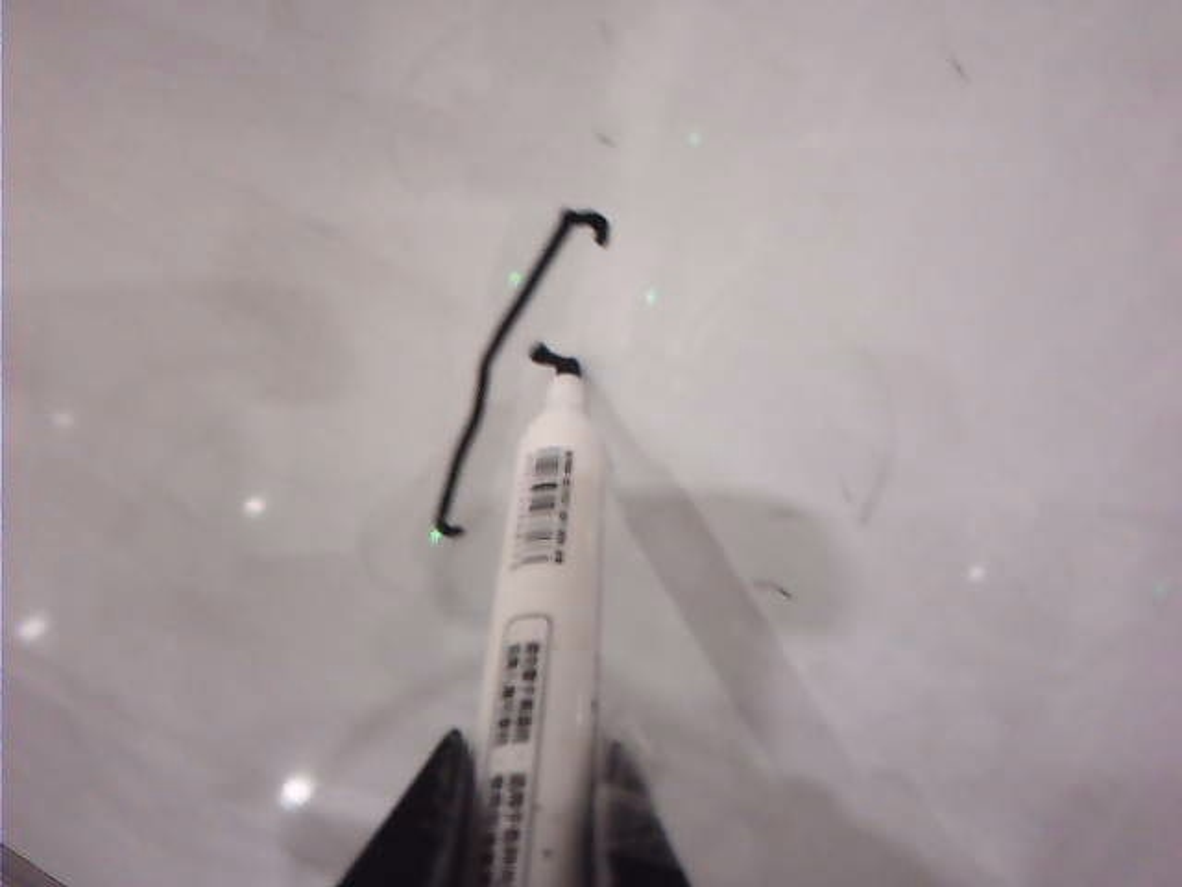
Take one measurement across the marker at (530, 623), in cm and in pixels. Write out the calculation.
True size ≈ 1.4 cm
Opposite edges: (491, 620), (598, 629)
Size in pixels = √((598 − 491)² + (629 − 620)²) = 107 px
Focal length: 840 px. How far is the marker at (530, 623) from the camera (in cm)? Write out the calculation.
Depth = focal length × true size ÷ size in pixels = 840 × 1.4 ÷ 107 = 11.0 cm
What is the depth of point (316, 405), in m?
0.18
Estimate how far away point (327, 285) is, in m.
0.18
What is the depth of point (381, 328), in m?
0.17
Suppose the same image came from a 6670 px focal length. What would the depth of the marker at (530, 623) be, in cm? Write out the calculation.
Depth = focal length × true size ÷ size in pixels = 6670 × 1.4 ÷ 107 = 87.3 cm
